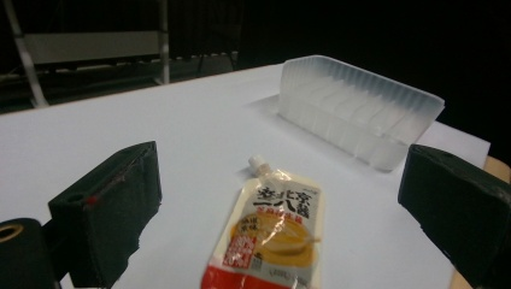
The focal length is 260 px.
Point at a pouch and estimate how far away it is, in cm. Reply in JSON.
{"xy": [274, 235], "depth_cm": 23.6}
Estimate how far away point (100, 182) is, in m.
0.064
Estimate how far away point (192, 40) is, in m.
2.518
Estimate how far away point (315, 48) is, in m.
1.259
